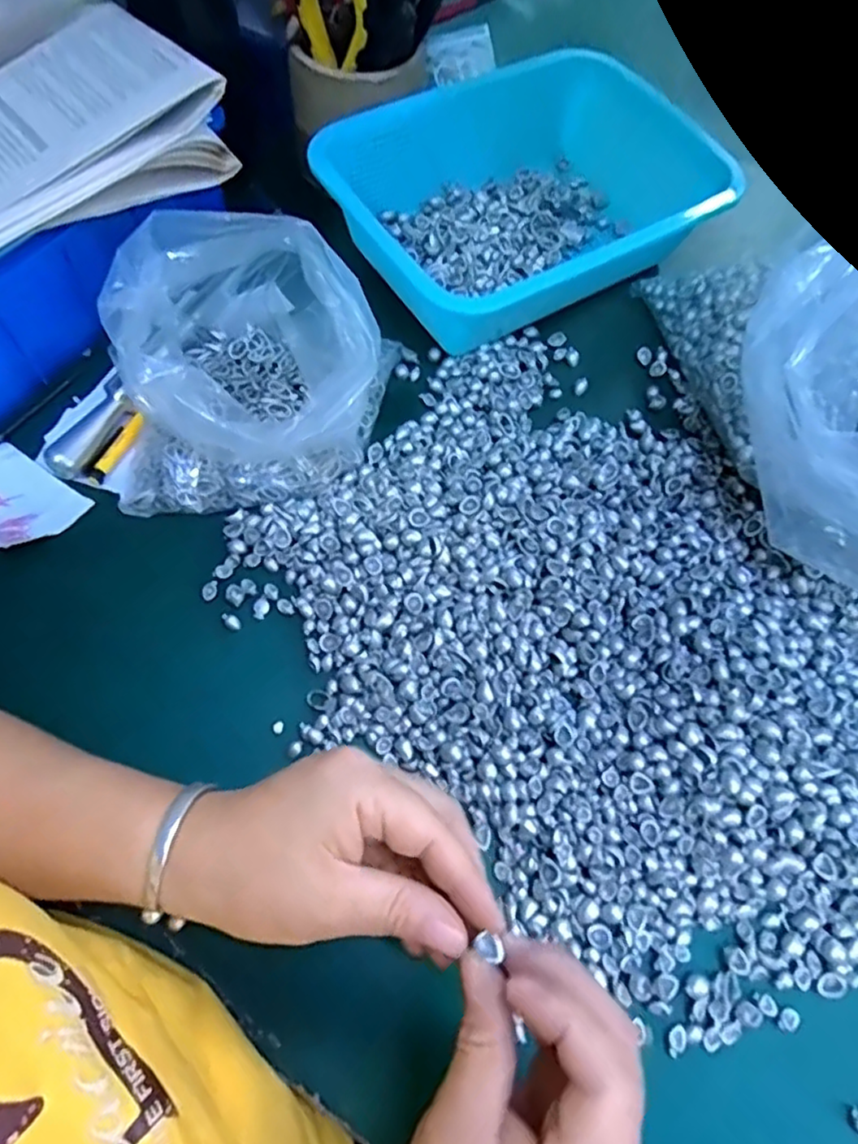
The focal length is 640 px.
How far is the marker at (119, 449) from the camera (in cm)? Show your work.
Edge pixels: (143, 416), (93, 482)
Physical span parallel to the image plane: about 5.0 cm
Span in pixels = sqrt((143 - 93)^2 + (482 - 416)^2) = 83 px
Distance from the camera = focal length * physical span / span in pixels = 640 * 5.0 / 83 = 38.6 cm
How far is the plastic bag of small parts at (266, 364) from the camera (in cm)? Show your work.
Edge pixels: (248, 212), (248, 506)
Physical span parallel to the image plane: about 17.5 cm
Span in pixels = 506 - 212 = 294 px
Distance from the camera = focal length * physical span / span in pixels = 640 * 17.5 / 294 = 38.1 cm
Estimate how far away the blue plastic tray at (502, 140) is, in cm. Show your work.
Edge pixels: (362, 255), (680, 109)
Physical span parallel to the image plane: about 25.4 cm
Span in pixels = sqrt((680 - 362)^2 + (255 - 109)^2) = 350 px
Distance from the camera = focal length * physical span / span in pixels = 640 * 25.4 / 350 = 46.4 cm
